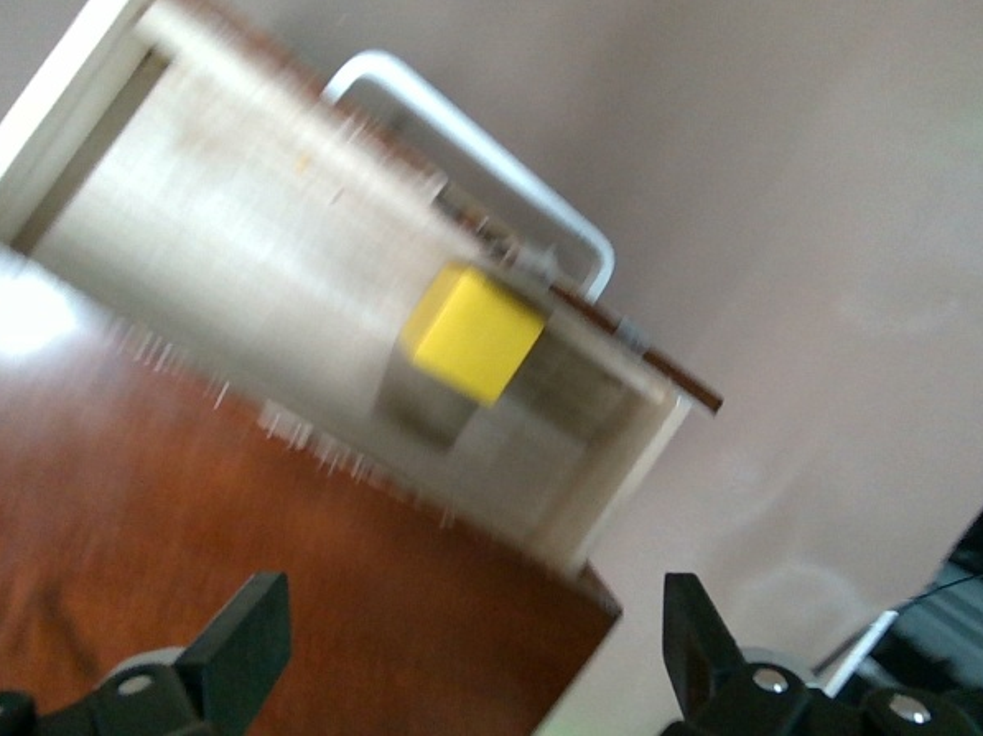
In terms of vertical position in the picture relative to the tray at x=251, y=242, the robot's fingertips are further down.
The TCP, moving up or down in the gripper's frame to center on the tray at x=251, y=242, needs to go 10.1 centimetres up.
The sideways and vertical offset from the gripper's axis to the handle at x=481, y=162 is 0.9 centimetres to the left and 14.6 centimetres up.
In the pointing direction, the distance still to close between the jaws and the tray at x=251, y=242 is 16.0 centimetres.
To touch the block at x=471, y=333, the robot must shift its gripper 1.2 centimetres to the left, 5.6 centimetres up and 15.2 centimetres forward.
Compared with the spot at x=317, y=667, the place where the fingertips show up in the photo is higher.
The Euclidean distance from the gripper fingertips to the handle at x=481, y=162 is 24.3 centimetres.
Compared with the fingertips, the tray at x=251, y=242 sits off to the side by 12.2 centimetres to the left.
